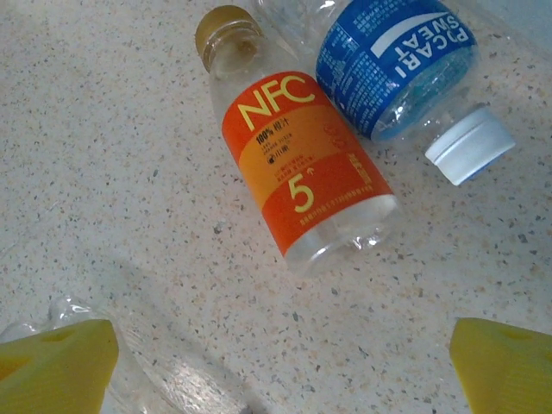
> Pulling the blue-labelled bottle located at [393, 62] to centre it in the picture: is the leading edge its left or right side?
left
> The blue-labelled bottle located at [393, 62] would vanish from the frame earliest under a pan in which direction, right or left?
left
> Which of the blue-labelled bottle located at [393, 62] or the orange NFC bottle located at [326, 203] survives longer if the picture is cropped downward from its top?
the orange NFC bottle
